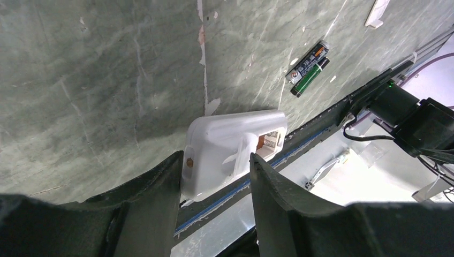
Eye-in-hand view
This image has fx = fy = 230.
Input: In the camera's view, would moving the gripper a little to the right bring it sideways nearer to the dark blackish-green cylindrical battery at 309,75?
1) no
2) yes
Output: 2
Input: Sliding the camera sideways to centre the dark blackish-green cylindrical battery at 309,75, which way should it move, right or left?
1) left
2) right
Output: 2
